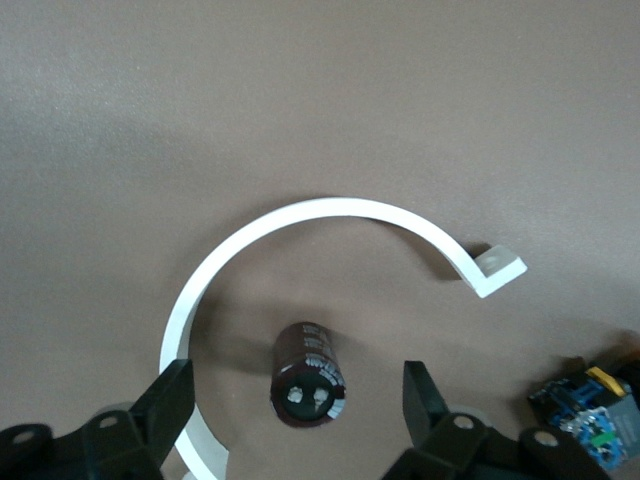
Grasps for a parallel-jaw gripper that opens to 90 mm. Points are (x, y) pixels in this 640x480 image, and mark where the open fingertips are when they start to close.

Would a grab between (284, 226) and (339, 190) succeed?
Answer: No

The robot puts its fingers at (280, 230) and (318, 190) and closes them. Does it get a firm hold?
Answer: No

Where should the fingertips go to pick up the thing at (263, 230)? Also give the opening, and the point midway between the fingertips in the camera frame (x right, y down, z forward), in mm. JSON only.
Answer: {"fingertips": [[310, 175], [326, 240]], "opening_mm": 31, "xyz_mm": [-2, -17, 180]}

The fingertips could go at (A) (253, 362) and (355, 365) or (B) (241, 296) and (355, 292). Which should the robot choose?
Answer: A

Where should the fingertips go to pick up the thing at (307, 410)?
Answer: [[249, 367], [359, 355]]

